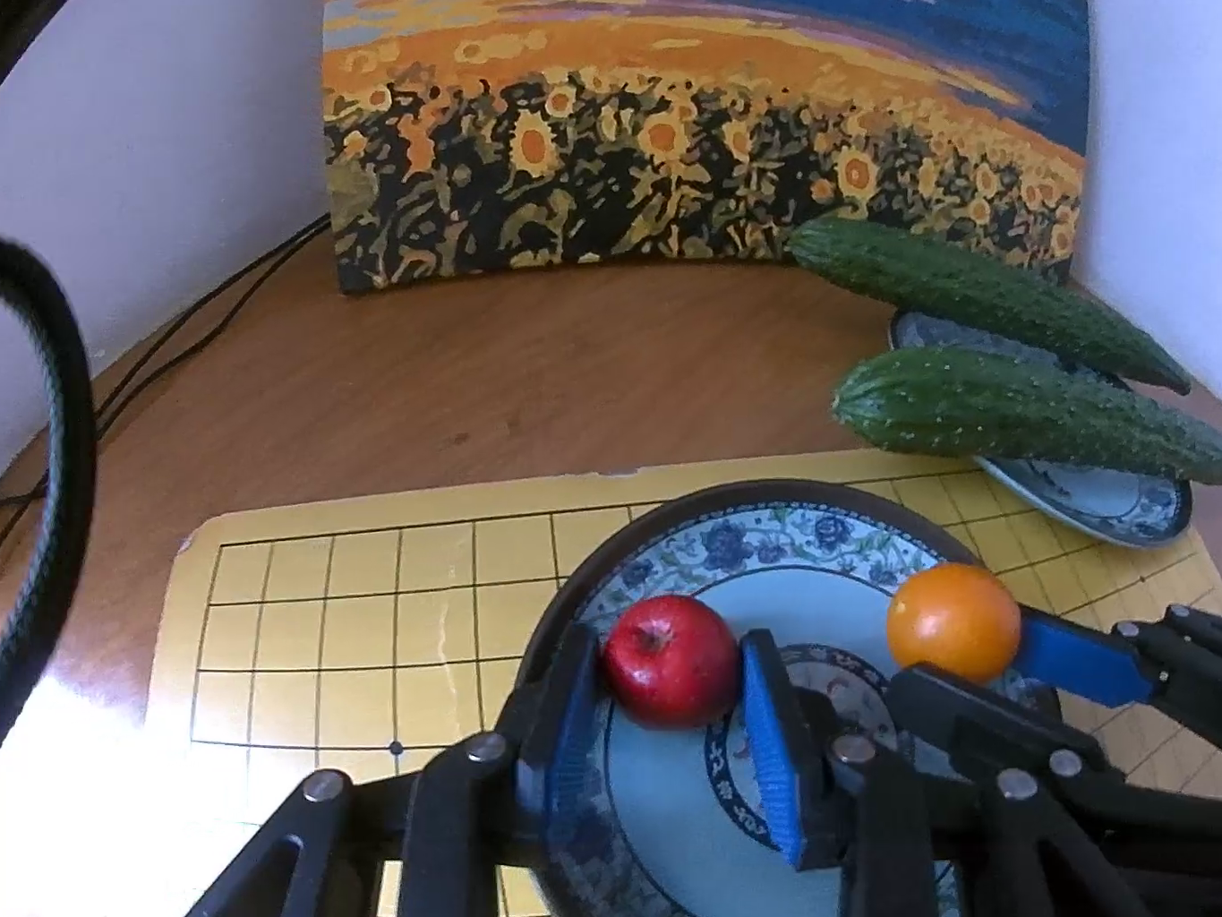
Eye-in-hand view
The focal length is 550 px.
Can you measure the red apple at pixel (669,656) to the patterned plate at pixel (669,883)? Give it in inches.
2.1 inches
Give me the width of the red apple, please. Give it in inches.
1.1 inches
